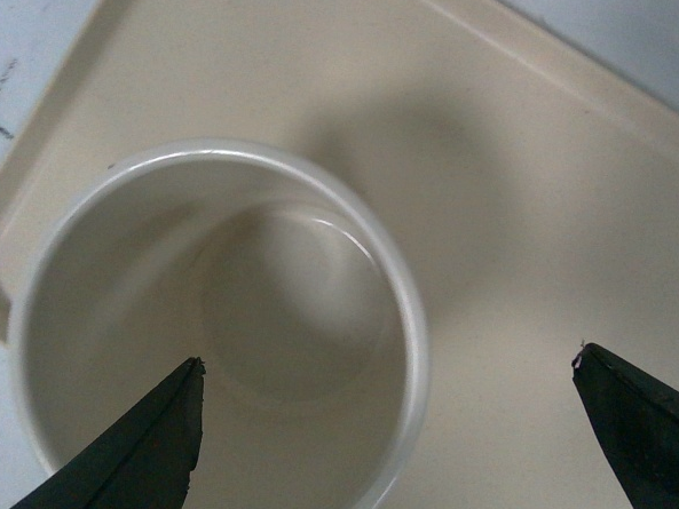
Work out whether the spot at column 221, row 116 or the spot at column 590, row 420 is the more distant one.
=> The spot at column 221, row 116
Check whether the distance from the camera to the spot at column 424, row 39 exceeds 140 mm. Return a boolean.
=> True
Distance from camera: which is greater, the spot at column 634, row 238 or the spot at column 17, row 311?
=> The spot at column 634, row 238
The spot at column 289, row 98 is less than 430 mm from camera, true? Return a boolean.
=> True
